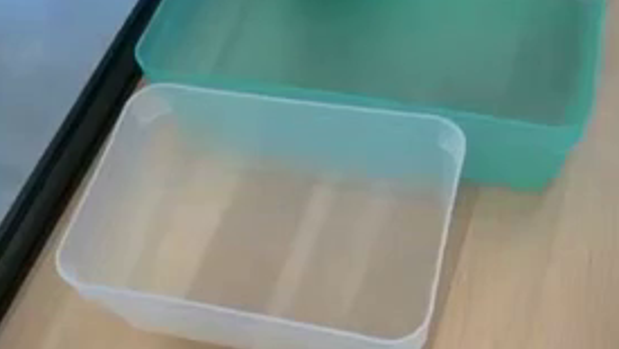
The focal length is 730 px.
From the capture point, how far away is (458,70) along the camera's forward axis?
0.480 m

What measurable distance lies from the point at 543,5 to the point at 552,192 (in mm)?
151

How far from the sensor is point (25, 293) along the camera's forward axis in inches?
16.66

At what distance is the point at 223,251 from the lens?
42.2cm

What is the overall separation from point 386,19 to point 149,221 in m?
0.214

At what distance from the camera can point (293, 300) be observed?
0.398 meters

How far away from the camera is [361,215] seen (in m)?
0.425

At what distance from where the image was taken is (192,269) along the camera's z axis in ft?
1.370

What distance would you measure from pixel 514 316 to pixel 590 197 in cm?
8.9

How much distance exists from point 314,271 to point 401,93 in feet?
0.452

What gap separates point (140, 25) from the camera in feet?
1.693

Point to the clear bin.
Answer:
[266, 246]

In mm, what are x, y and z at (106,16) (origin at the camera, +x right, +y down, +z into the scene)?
(-493, -378, 1861)

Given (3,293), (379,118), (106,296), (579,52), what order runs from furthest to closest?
(579,52) → (3,293) → (379,118) → (106,296)

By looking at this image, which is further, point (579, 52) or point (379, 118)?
point (579, 52)

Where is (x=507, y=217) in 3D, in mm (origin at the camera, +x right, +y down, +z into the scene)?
(113, 25, 412)

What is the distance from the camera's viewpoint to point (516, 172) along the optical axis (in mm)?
410

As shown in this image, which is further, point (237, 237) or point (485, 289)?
point (237, 237)
